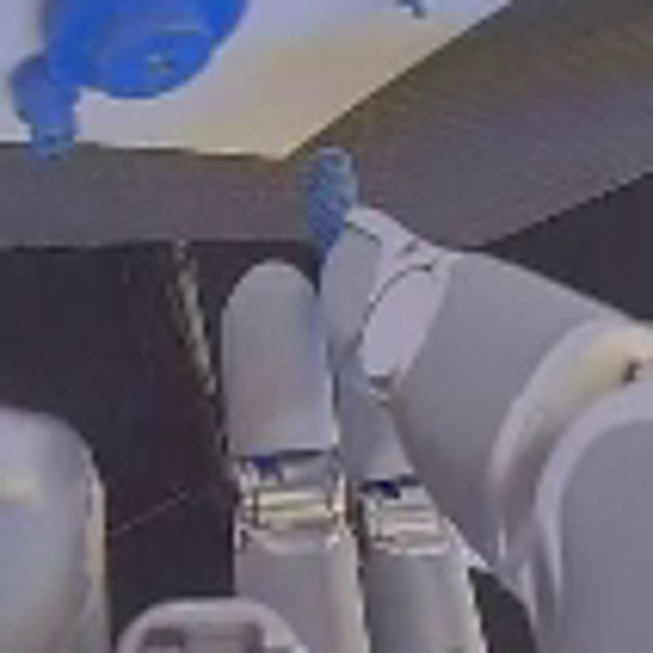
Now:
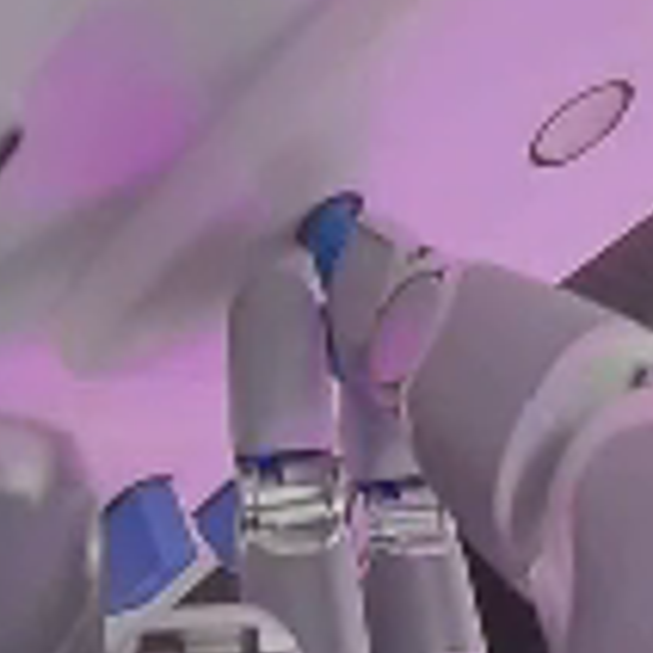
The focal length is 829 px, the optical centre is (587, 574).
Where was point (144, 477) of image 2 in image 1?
out of view
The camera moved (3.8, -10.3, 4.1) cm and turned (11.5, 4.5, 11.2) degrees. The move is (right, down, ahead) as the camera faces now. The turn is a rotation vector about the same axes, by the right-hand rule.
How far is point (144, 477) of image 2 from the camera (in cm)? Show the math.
Match in image 1: out of view, so can't triangulate
Depth by eye ≈ 16.6 cm
